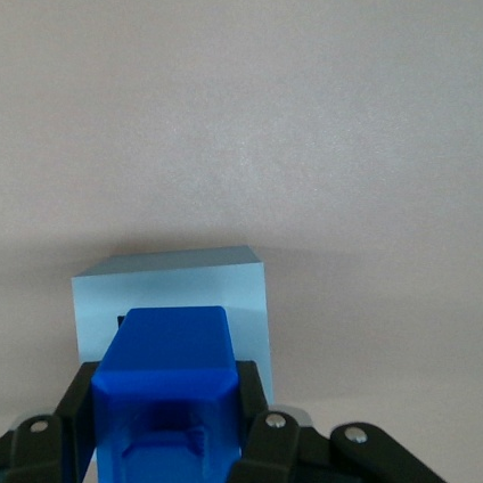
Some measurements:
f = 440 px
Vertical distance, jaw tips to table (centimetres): 12.8
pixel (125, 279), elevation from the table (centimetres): 7.7
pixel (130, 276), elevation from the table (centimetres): 7.7
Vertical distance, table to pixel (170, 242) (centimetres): 0.0
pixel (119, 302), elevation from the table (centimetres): 7.7
